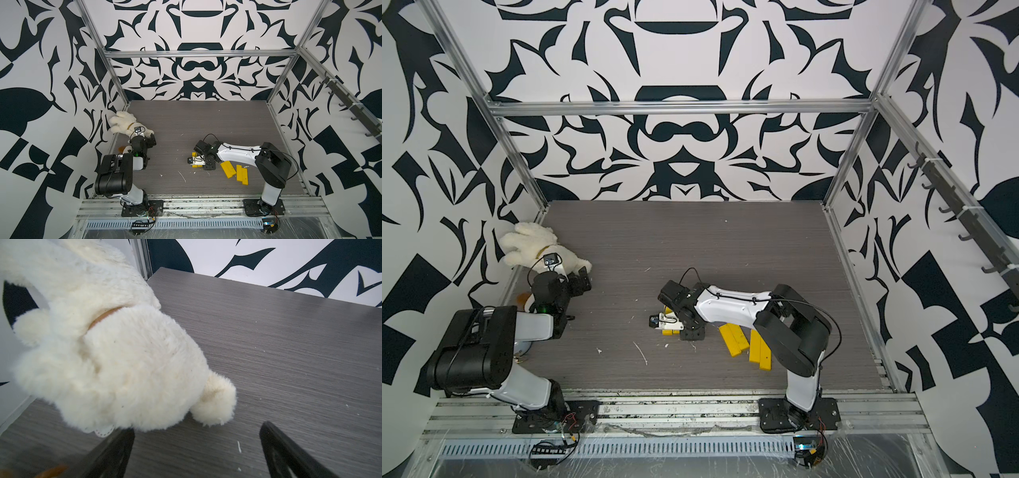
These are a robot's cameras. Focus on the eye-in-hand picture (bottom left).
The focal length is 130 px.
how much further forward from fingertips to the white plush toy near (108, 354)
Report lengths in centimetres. 1.3 centimetres
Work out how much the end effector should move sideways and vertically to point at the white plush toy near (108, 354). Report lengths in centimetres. Left by 5.5 centimetres, then up by 5.0 centimetres
